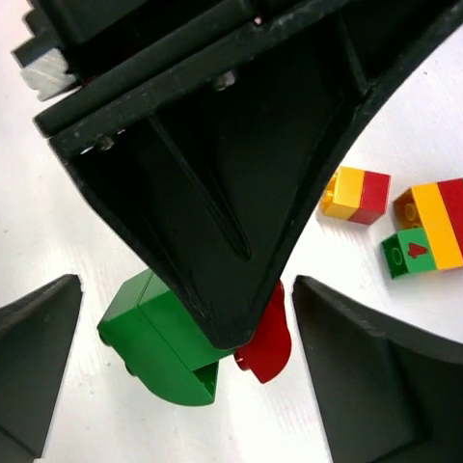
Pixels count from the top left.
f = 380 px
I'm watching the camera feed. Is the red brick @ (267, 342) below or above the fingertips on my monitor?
Below
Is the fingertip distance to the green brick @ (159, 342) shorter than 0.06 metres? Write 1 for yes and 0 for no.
1
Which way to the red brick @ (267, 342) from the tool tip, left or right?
Right
